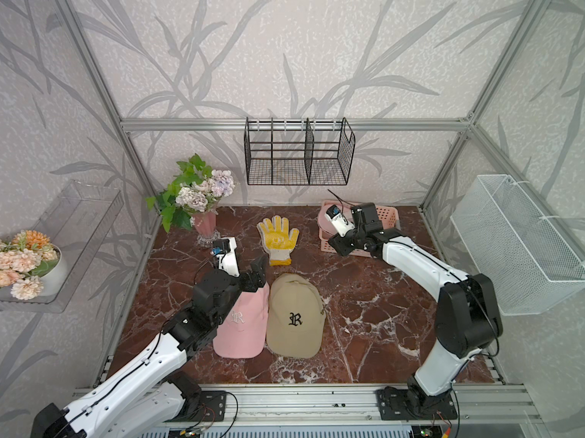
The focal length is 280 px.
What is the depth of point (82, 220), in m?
0.77
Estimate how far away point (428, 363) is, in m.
0.61
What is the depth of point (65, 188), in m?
0.74
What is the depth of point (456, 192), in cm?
108.4
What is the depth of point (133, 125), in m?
0.95
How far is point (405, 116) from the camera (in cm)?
97.1
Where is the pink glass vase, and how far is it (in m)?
(208, 236), 1.071 m
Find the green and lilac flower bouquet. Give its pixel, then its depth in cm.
(194, 195), 84.3 cm
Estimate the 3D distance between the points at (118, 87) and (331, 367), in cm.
107.2
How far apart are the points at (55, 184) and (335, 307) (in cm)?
86.8
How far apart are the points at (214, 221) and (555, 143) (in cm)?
100.5
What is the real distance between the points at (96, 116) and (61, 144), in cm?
18.6
